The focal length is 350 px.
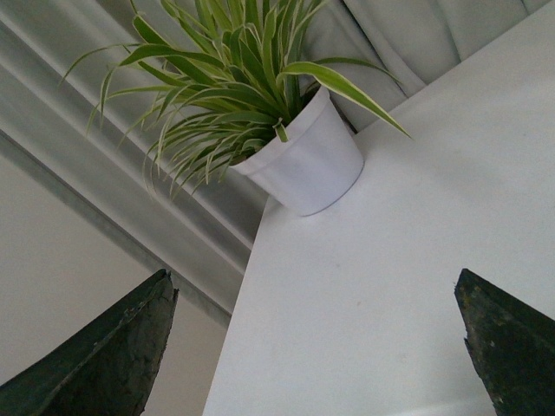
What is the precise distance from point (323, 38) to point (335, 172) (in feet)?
0.667

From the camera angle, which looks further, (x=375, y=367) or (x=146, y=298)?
(x=375, y=367)

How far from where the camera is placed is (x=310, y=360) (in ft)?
1.052

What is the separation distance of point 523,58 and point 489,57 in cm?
5.8

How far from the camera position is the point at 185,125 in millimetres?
456

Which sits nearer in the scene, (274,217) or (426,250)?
(426,250)

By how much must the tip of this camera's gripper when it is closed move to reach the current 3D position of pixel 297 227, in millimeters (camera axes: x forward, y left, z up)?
(421, -21, -3)

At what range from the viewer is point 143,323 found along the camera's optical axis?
3.12 inches

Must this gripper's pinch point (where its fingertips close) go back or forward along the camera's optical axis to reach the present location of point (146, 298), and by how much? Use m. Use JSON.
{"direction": "back", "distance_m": 0.020}

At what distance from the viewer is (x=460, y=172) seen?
1.167ft

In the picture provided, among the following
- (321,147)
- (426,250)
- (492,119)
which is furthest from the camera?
(321,147)

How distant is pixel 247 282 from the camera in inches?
20.46

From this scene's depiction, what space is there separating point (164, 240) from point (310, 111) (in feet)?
1.575

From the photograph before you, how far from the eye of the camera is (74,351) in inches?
2.58

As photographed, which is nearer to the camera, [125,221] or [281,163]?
[281,163]

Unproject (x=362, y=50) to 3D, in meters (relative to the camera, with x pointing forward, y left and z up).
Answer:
(0.510, -0.127, 0.241)

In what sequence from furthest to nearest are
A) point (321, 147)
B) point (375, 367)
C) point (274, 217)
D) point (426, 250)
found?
point (274, 217), point (321, 147), point (426, 250), point (375, 367)

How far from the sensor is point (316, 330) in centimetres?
34.4

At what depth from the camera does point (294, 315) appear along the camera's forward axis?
386 mm

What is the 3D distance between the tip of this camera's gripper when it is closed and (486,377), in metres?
0.050

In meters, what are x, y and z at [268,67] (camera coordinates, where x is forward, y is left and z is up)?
(0.388, 0.010, 0.164)

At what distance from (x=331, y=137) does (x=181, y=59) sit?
0.208 metres

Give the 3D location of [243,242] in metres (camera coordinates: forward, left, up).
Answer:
(0.685, 0.067, -0.058)

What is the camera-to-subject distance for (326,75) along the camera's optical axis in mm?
262

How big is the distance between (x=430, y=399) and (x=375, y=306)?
99 millimetres

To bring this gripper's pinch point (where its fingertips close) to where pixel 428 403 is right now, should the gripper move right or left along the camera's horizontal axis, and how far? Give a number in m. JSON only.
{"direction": "right", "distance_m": 0.087}

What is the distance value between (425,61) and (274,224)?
0.345 meters
